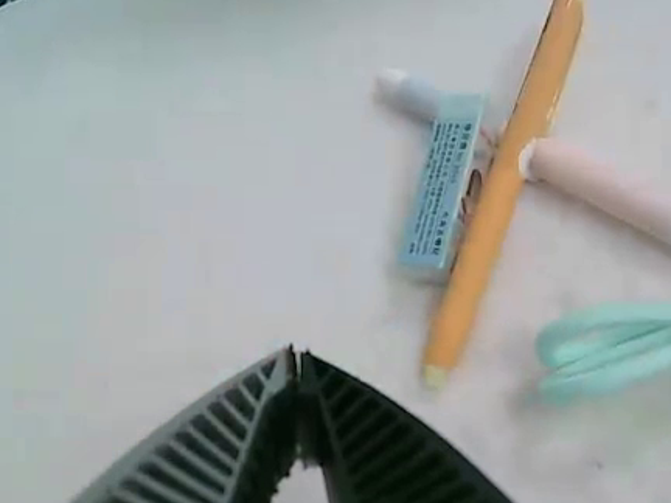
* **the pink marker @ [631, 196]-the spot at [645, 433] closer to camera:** spot at [645, 433]
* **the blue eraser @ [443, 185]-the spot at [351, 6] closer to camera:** blue eraser @ [443, 185]
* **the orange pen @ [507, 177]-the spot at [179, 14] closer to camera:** orange pen @ [507, 177]
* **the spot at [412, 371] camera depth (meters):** 0.19
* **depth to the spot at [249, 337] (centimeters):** 22
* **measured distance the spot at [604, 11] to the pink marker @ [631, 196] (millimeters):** 84
